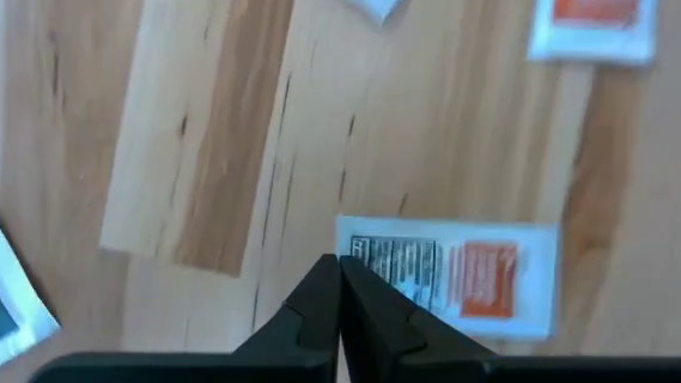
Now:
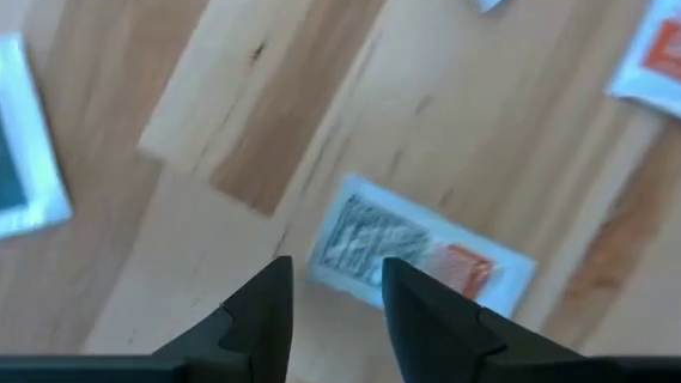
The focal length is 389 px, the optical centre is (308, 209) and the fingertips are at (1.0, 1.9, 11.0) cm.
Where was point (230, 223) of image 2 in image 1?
[204, 291]
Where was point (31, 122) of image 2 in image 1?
[2, 254]
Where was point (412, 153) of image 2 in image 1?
[356, 173]
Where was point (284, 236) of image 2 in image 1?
[258, 288]
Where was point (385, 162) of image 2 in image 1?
[334, 189]
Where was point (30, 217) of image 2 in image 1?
[23, 338]
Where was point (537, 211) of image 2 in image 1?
[500, 191]
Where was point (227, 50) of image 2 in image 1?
[155, 135]
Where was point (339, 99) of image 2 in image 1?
[271, 144]
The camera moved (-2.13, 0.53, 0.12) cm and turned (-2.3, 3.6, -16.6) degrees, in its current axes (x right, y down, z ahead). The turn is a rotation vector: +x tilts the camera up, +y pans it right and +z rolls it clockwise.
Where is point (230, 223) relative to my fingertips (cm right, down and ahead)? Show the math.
Same point in image 1: (204, 291)
Lens distortion: small
With the camera's turn undone = (204, 291) rotated by (2.3, -3.6, 16.6) degrees = (161, 240)
Disparity in x = 161 - 230 = -69 px
Pixels from centre = 161 - 308 = -147 px
Depth = (focal length · move right - pixels from centre · move ahead) / disparity = (389 · (-2.13) - (-147) · 0.12) / (-69) = (-828.57 - (-17.64)) / (-69) = -810.93 / (-69) = 11.8 cm
Right of the camera = (x - centre x) · depth / focal length = (230 - 308) · 11.8 / 389 = -2.4 cm
Down from the camera = (y - centre y) · depth / focal length = (223 - 209) · 11.8 / 389 = 0.4 cm
From the fingertips = (right, down, depth) - fingertips = (-2.4, 0.4, 11.8) - (1.0, 1.9, 11.0) = (-3.4, -1.5, 0.8) cm
If I closed now, would that point be between the fingertips? maybe
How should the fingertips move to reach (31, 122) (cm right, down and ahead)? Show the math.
Same point in image 1: (2, 254)
Lens distortion: small
With the camera's turn undone = (2, 254) rotated by (2.3, -3.6, 16.6) degrees = (-38, 143)
Disparity in x = -38 - 31 = -69 px
Pixels from centre = -38 - 308 = -346 px
Depth = (focal length · move right - pixels from centre · move ahead) / disparity = (389 · (-2.13) - (-346) · 0.12) / (-69) = (-828.57 - (-41.52)) / (-69) = -787.05 / (-69) = 11.4 cm
Right of the camera = (x - centre x) · depth / focal length = (31 - 308) · 11.4 / 389 = -8.1 cm
Down from the camera = (y - centre y) · depth / focal length = (122 - 209) · 11.4 / 389 = -2.5 cm
From the fingertips = (right, down, depth) - fingertips = (-8.1, -2.5, 11.4) - (1.0, 1.9, 11.0) = (-9.1, -4.4, 0.4) cm
If I closed now, would that point be between the fingertips? no
